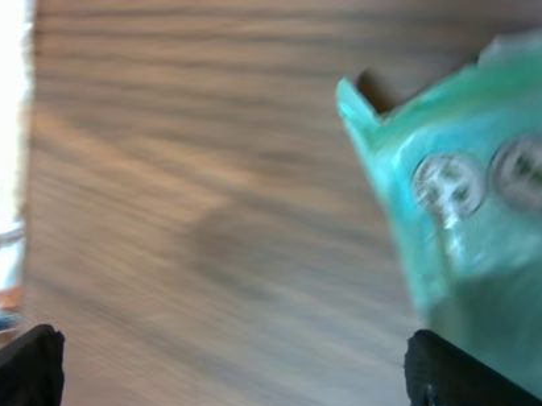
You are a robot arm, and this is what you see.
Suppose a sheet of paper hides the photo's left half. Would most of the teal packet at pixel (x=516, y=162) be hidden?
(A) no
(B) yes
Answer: A
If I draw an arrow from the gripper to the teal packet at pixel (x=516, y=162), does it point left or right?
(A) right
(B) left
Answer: A
